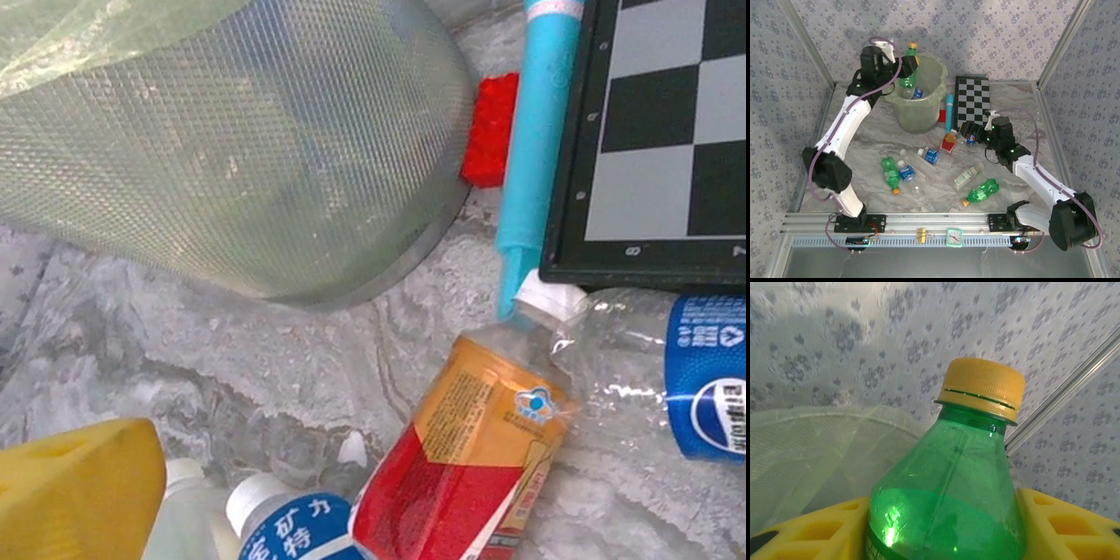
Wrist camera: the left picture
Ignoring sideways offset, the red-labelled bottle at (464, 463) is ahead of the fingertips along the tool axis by 3.6 inches.
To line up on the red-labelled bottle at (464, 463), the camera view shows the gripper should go down.
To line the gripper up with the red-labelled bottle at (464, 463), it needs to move 0.2 inches right.
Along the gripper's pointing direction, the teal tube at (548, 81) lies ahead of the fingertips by 9.3 inches.
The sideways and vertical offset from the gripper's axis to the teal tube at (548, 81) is 2.0 inches right and 0.2 inches up.
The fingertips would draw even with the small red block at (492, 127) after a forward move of 10.0 inches.
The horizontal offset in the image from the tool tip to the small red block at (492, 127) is 0.9 inches right.
